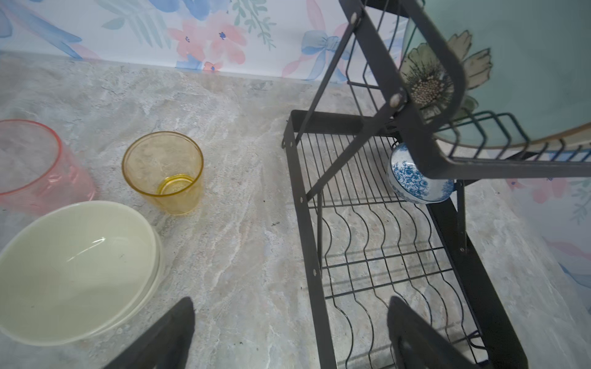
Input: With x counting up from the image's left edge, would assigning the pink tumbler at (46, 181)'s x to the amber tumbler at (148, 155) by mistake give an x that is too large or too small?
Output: too small
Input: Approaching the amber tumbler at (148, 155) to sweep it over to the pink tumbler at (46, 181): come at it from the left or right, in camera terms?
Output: right
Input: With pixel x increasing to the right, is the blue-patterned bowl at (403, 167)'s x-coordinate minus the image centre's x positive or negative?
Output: positive
